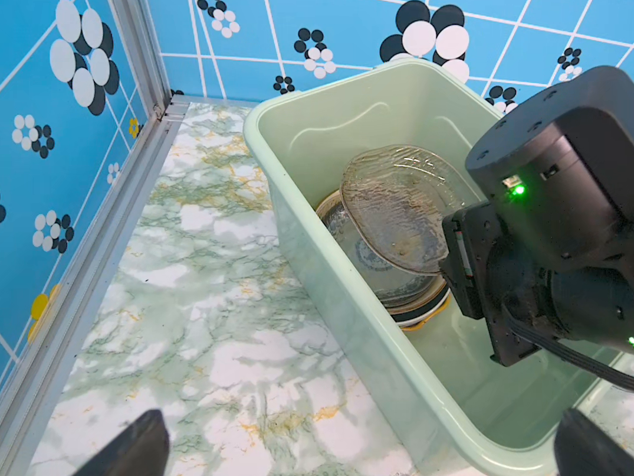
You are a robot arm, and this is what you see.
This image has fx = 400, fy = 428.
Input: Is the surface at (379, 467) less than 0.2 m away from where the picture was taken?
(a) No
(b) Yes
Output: (a)
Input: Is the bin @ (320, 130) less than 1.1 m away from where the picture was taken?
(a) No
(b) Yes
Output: (b)
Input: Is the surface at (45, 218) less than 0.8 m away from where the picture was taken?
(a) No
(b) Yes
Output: (b)
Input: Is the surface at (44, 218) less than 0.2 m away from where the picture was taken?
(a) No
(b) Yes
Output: (a)
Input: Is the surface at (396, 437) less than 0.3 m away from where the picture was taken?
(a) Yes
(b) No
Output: (b)
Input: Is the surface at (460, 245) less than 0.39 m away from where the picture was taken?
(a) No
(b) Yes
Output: (b)
